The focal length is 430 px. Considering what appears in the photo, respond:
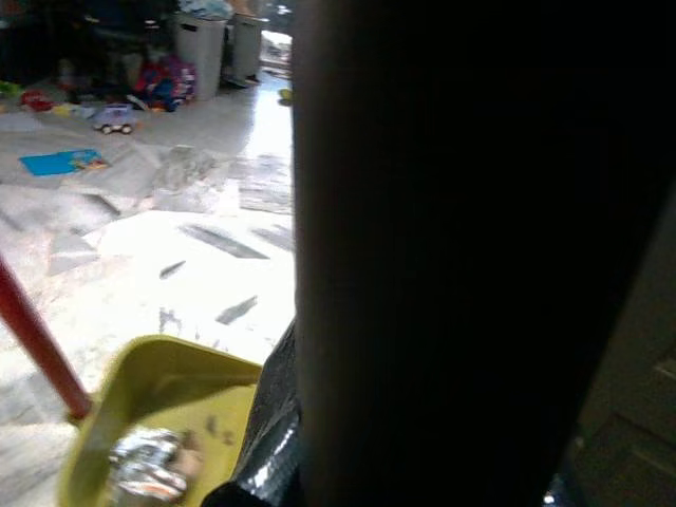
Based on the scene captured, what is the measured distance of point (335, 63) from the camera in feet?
0.184

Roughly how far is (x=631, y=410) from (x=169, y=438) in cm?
53.7

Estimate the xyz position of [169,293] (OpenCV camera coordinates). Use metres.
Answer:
(-0.476, 0.127, 1.228)

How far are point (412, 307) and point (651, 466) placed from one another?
534mm

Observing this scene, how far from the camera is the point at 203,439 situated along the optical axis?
0.609 metres

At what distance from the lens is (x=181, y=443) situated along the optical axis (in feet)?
1.916

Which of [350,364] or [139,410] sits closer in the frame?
[350,364]

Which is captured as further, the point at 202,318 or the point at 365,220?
the point at 202,318

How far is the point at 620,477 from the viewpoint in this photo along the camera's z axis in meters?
0.466

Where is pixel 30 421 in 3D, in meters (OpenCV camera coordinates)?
(-0.604, 0.342, 0.857)

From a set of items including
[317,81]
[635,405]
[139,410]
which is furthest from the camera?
[139,410]

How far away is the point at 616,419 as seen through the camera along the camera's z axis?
1.452ft

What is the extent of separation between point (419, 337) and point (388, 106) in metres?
0.032

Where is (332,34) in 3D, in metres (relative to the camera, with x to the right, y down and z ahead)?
(-0.001, -0.028, 0.056)

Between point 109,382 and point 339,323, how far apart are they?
54.5 centimetres

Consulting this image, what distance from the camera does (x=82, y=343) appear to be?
102.8 centimetres

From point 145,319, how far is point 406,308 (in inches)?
47.00

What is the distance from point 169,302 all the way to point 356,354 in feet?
4.039

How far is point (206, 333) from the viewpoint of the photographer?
1.124 meters

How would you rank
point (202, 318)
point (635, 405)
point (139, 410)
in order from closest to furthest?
point (635, 405)
point (139, 410)
point (202, 318)

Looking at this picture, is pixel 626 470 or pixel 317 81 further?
pixel 626 470

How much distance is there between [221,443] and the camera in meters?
0.613

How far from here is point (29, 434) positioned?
83.7 cm
